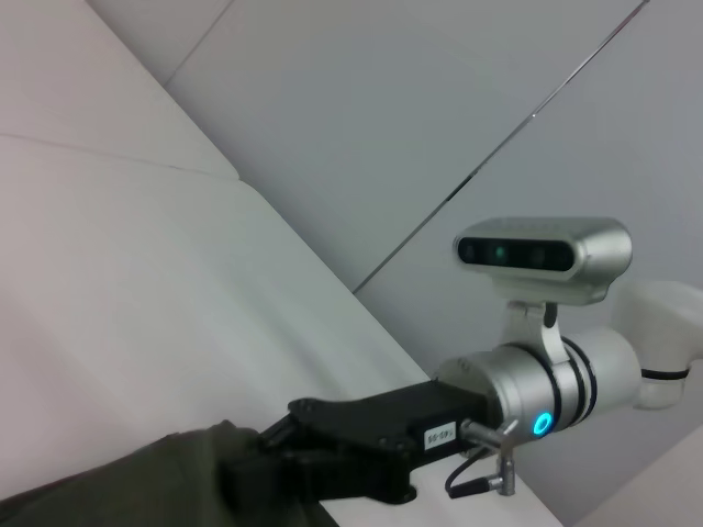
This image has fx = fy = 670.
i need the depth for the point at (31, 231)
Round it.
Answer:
42cm, roughly.
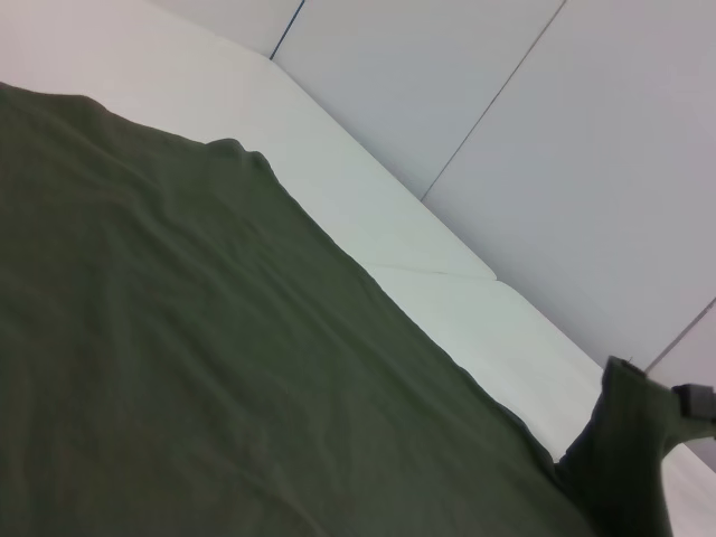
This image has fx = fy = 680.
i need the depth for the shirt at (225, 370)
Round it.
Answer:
37cm, roughly.
